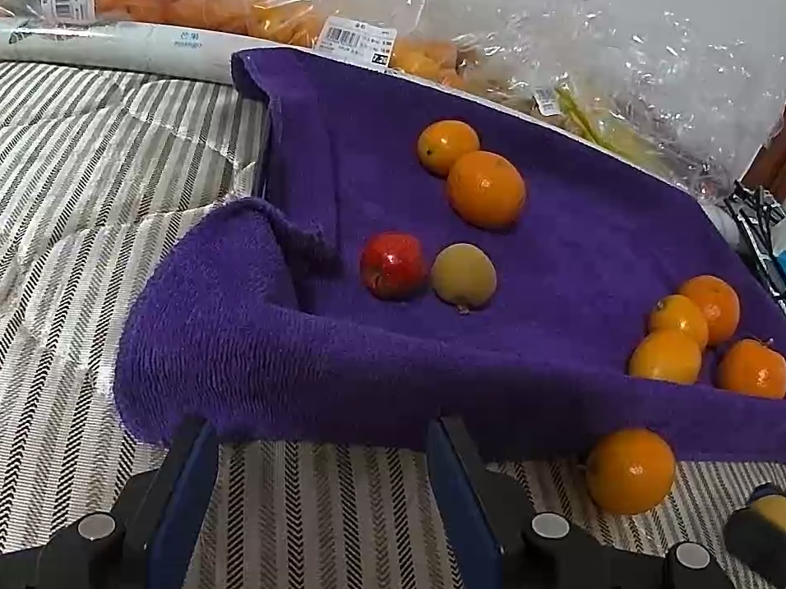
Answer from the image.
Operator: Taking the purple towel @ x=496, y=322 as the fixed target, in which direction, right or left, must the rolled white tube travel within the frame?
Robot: Right.
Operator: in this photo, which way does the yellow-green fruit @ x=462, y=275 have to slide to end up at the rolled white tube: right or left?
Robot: Left.
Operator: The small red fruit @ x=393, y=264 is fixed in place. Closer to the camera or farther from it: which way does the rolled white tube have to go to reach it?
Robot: Closer.
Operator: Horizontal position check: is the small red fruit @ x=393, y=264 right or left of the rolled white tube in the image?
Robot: Right.
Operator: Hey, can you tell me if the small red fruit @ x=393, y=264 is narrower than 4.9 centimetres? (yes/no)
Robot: Yes.
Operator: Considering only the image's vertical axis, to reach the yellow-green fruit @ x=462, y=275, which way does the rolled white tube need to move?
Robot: Down.
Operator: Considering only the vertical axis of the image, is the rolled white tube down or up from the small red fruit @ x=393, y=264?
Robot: Up.
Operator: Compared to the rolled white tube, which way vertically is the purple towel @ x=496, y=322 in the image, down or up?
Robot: Down.
